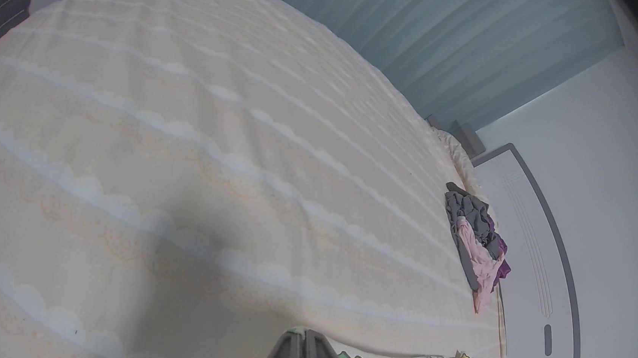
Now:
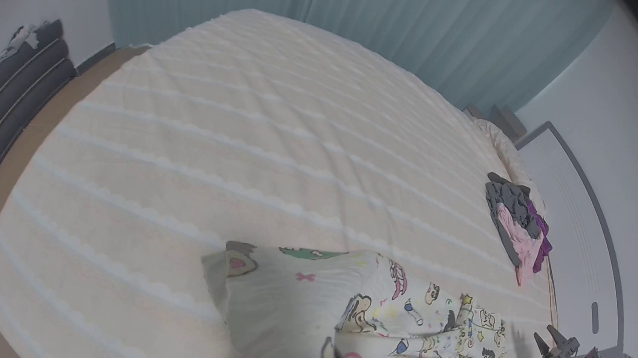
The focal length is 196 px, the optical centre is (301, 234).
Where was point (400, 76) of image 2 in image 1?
[363, 64]
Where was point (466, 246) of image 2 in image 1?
[426, 272]
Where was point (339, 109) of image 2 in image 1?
[262, 58]
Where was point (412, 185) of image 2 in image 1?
[356, 175]
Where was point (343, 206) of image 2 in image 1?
[202, 191]
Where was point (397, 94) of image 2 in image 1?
[355, 75]
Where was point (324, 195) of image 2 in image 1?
[164, 166]
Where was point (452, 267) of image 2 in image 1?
[407, 307]
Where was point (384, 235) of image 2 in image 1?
[287, 257]
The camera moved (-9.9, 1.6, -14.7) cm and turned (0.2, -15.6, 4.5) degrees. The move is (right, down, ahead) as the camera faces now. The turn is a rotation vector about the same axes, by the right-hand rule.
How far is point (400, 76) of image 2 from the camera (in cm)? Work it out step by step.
Same point in image 1: (363, 64)
Lens distortion: too large to triangulate
Estimated depth: about 68.2 cm
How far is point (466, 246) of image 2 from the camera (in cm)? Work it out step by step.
Same point in image 1: (426, 272)
Lens distortion: too large to triangulate
Estimated depth: about 36.2 cm
